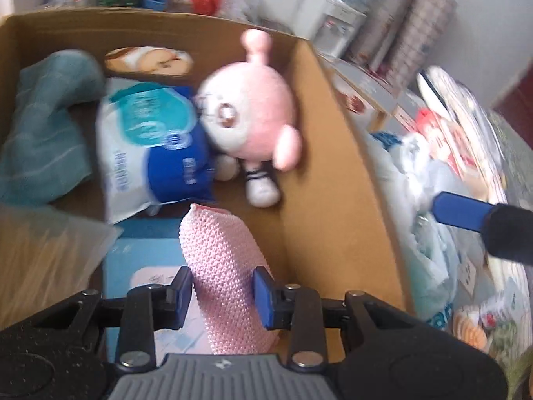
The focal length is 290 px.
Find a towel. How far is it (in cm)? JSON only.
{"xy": [43, 156], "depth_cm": 20.2}
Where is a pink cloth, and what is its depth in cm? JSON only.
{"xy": [222, 253], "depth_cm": 13.4}
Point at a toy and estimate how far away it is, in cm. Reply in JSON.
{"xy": [244, 103], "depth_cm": 23.1}
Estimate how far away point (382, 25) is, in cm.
127.3
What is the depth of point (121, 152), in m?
0.212
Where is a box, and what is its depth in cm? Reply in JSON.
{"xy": [327, 239], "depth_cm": 19.3}
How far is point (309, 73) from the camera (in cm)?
23.1
